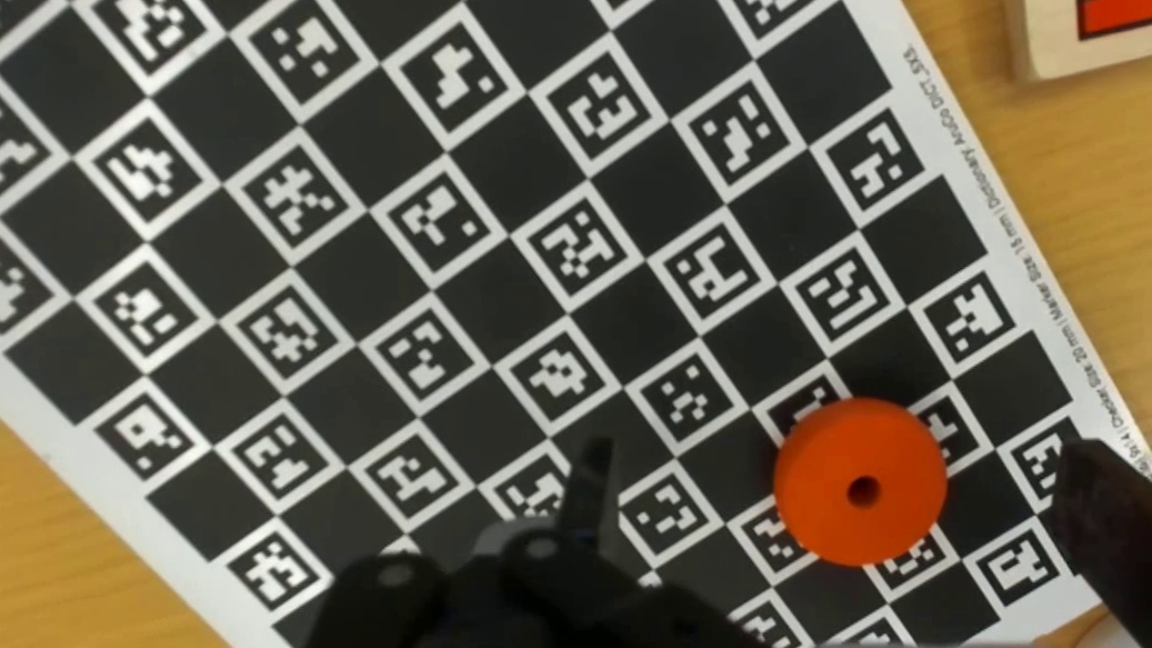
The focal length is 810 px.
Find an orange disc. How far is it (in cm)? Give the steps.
Position in the image: (862, 478)
Endpoints: (783, 519), (935, 443)
Apparent span = sqrt((935 - 783)**2 + (519 - 443)**2) = 170 px
Actual span ~ 3.6 cm
Depth = focal length * actual span / apparent span = 810 * 3.6 / 170 = 17.2 cm
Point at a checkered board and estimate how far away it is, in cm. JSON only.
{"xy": [438, 211], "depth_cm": 16.4}
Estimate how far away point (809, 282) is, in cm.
17.1
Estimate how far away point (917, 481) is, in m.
0.173
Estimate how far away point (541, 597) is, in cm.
10.5
